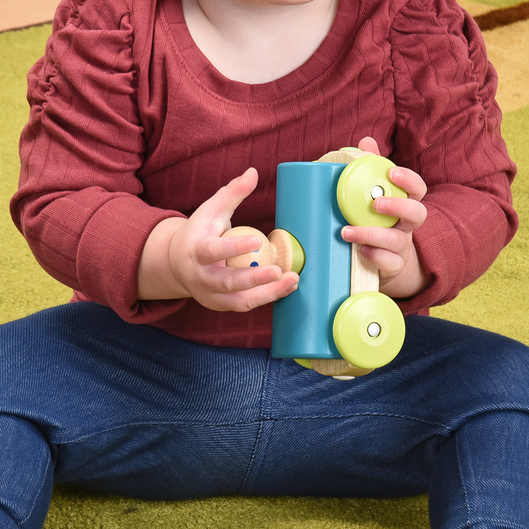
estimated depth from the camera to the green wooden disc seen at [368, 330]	640 millimeters
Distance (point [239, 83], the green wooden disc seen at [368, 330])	235 millimeters
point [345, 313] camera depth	640 millimeters
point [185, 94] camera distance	775 millimeters
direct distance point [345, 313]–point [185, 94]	222 millimeters
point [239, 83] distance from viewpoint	789 millimeters
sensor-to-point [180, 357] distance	813 millimeters
